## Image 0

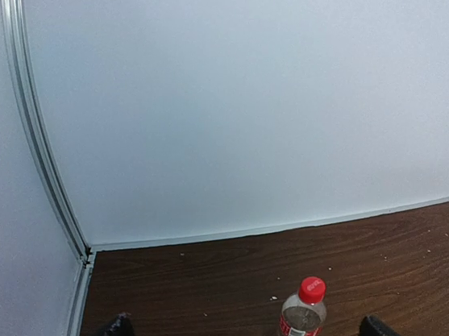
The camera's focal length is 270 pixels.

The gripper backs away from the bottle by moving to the left.
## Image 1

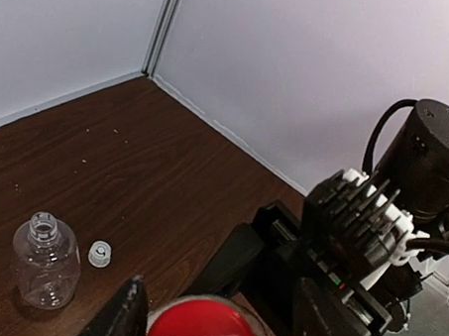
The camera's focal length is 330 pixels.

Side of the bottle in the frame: left.
